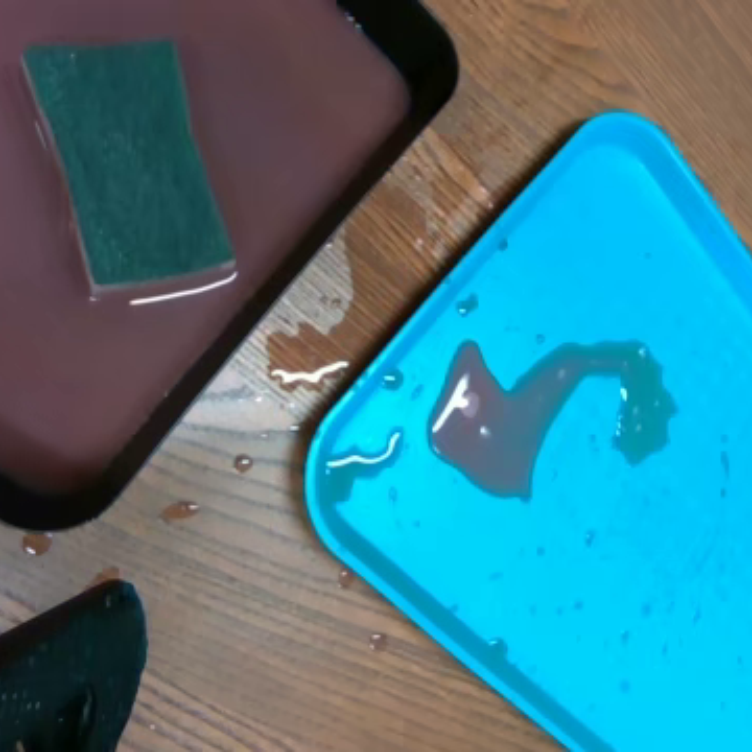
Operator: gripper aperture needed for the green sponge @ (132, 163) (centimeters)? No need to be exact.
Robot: roughly 5 cm
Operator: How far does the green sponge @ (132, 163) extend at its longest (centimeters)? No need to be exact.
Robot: I'd guess 9 cm.
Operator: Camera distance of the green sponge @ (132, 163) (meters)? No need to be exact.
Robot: It's about 0.26 m away.
